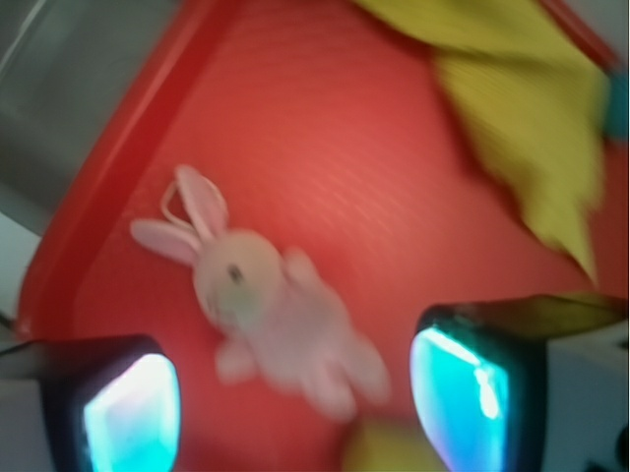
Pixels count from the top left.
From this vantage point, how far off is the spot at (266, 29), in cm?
14.8 centimeters

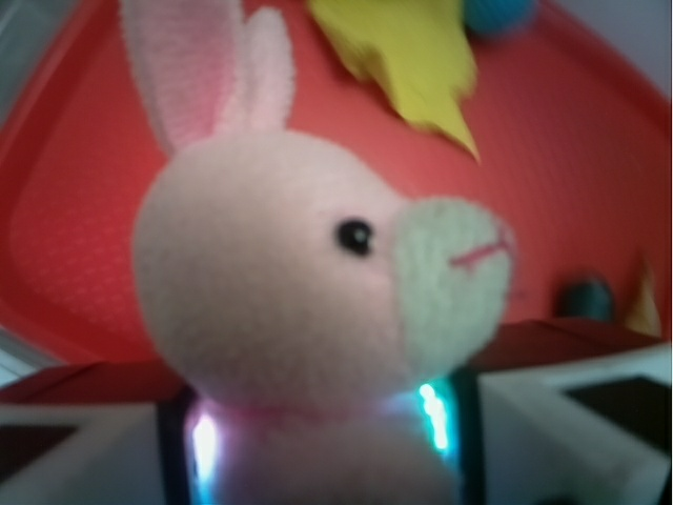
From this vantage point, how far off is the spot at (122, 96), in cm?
17.9 centimeters

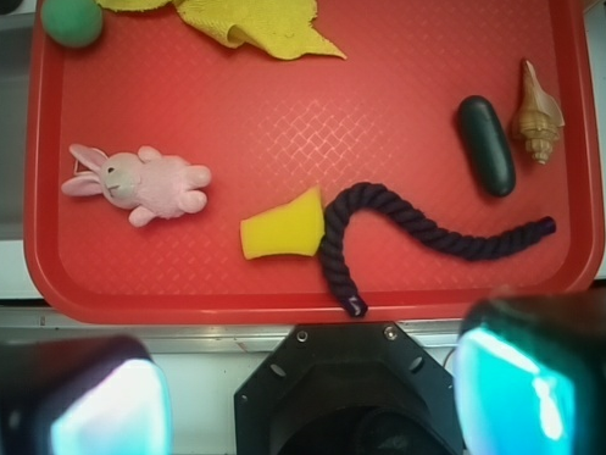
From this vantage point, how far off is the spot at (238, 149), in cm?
29.1 centimeters

